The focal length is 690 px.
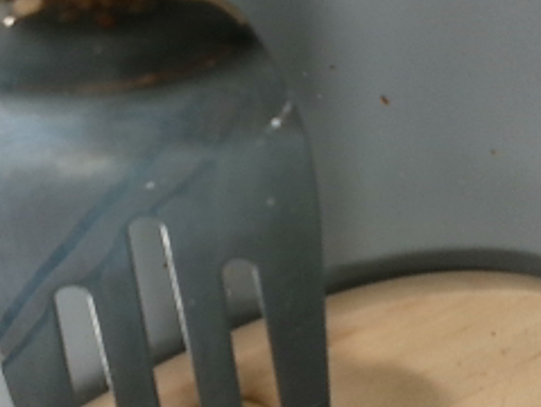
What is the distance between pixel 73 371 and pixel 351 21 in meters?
0.098

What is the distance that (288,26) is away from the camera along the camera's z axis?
0.134 metres

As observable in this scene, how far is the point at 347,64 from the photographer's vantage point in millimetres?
139

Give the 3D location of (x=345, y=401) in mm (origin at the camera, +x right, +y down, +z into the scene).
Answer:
(16, 44, 156)

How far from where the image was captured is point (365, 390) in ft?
0.510

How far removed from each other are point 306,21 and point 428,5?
0.081ft

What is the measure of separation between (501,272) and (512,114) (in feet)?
0.117

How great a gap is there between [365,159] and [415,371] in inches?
1.91

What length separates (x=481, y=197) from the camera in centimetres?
15.9

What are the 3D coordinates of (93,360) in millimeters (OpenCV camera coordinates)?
(-40, 36, 158)

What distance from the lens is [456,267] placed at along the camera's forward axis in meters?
0.166

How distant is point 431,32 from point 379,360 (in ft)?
0.230

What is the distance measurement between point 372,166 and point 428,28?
3.1 cm

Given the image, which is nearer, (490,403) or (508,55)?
(508,55)

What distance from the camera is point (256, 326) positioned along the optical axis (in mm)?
149

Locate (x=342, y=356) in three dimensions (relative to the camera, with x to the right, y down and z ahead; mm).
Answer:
(15, 33, 150)

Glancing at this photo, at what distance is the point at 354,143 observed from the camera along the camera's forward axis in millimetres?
147

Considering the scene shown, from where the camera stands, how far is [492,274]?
0.157m

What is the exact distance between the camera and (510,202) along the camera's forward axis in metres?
0.161
